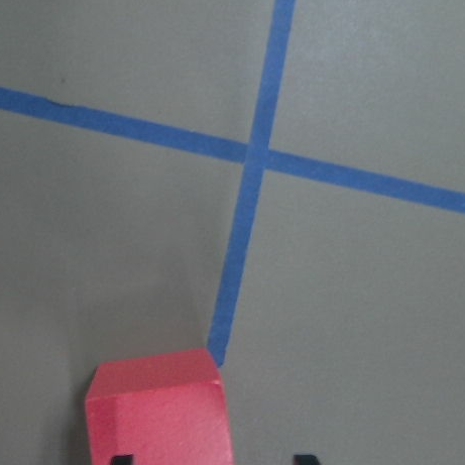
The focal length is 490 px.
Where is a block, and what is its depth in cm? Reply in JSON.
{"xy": [156, 410], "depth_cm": 19.3}
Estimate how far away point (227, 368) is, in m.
0.25
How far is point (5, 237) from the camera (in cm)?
23.7
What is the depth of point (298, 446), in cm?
25.0
